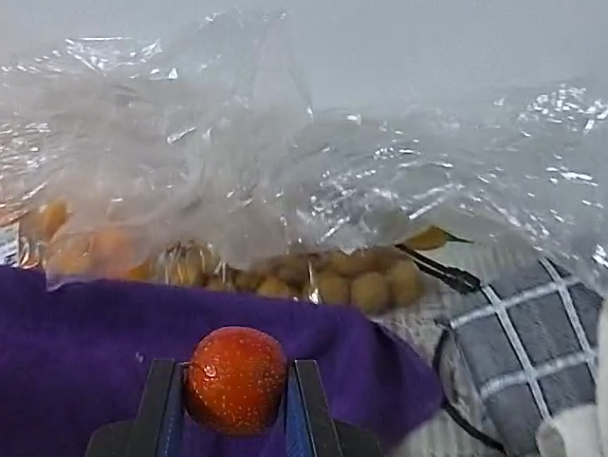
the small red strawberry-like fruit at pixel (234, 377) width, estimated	1.9 centimeters
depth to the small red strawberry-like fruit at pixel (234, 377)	11.0 centimeters
